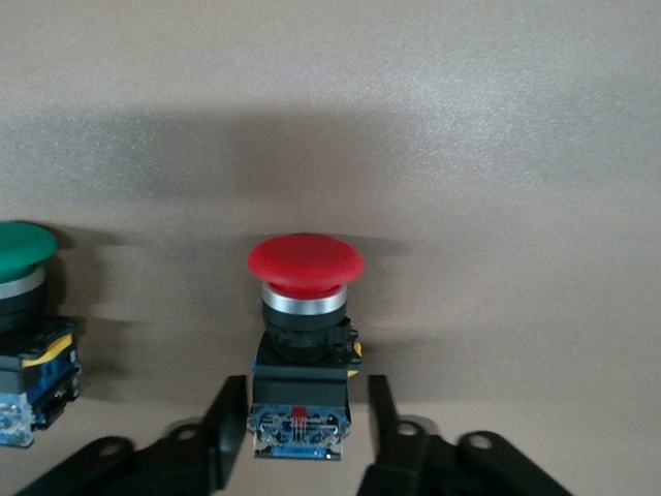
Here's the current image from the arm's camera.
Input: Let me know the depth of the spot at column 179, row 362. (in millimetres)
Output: 170 mm
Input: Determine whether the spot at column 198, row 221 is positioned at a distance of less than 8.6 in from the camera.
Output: Yes
